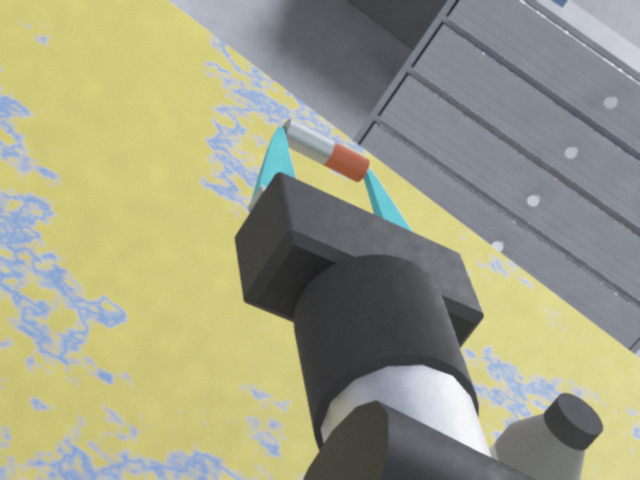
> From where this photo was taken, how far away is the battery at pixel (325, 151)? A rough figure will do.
Maybe 73 centimeters.
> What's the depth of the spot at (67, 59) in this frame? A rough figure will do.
I'd estimate 97 centimeters.
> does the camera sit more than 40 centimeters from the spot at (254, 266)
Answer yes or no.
Yes
